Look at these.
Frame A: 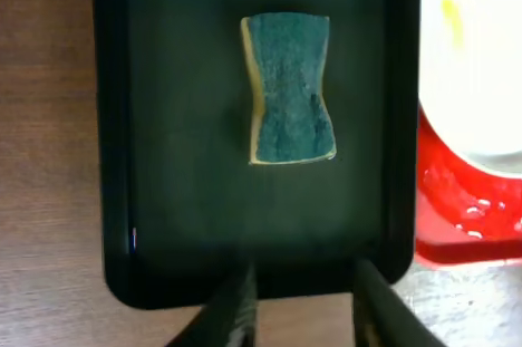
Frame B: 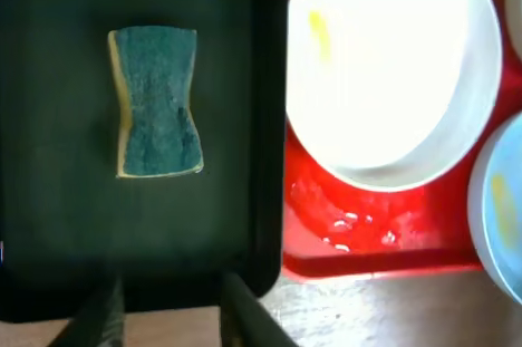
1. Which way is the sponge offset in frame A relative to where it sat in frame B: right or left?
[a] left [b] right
b
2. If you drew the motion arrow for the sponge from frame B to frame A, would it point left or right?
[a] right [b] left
a
